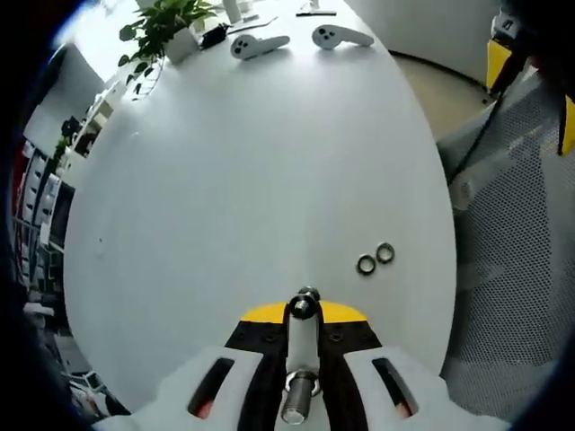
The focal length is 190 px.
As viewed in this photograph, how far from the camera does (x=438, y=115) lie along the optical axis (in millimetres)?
1036

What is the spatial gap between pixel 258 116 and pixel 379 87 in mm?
187

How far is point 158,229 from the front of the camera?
205mm

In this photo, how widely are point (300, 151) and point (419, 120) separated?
170 millimetres

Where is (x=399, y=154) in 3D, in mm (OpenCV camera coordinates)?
(113, -72, 184)

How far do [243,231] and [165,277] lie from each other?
125 mm

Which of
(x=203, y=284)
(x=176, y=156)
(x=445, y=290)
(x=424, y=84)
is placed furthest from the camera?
(x=424, y=84)

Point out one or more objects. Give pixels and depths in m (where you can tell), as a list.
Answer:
- threaded stud [300, 392]
- potted plant [166, 28]
- round white table [243, 180]: 0.203 m

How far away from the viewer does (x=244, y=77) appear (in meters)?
0.269

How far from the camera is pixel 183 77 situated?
0.334m

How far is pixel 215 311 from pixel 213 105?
1.005 ft

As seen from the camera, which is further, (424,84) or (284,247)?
(424,84)

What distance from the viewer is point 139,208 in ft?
0.729

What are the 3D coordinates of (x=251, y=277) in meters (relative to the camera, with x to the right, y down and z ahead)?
(-0.046, 0.056, 0.172)

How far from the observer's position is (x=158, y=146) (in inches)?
10.02

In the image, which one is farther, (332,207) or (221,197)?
(221,197)

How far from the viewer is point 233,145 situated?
220mm

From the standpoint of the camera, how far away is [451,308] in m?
0.132
